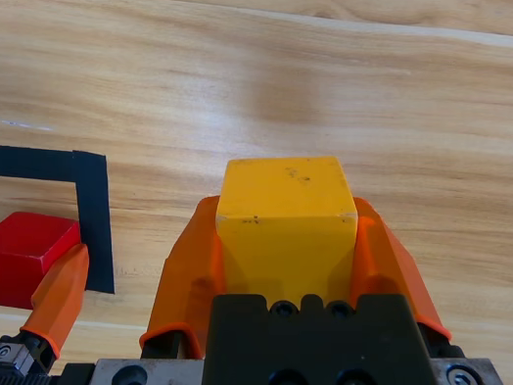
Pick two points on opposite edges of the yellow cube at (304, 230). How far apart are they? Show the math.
True size ≈ 4.0 cm
Edges: (218, 233), (355, 229)
Apparent size = √((355 - 218)² + (233 - 229)²) = 137 px
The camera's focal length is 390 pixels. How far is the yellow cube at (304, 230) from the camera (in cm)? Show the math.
Depth = focal length · true size / apparent size = 390 · 4.0 / 137 = 11.4 cm
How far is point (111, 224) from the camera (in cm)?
24.6
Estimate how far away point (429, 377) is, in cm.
6.6
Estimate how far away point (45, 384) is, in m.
0.178
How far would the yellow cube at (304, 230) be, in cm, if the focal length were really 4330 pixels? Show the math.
Depth = focal length · true size / apparent size = 4330 · 4.0 / 137 = 126.4 cm
